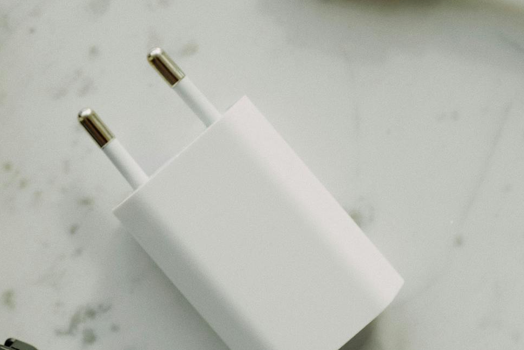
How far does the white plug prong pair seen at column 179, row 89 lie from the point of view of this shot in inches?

9.2

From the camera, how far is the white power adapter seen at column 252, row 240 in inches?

8.9

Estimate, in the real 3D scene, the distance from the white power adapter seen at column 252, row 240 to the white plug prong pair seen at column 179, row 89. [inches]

1.3

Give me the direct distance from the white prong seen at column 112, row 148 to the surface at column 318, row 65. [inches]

2.0

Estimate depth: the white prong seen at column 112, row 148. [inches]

9.1

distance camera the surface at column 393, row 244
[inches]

9.7

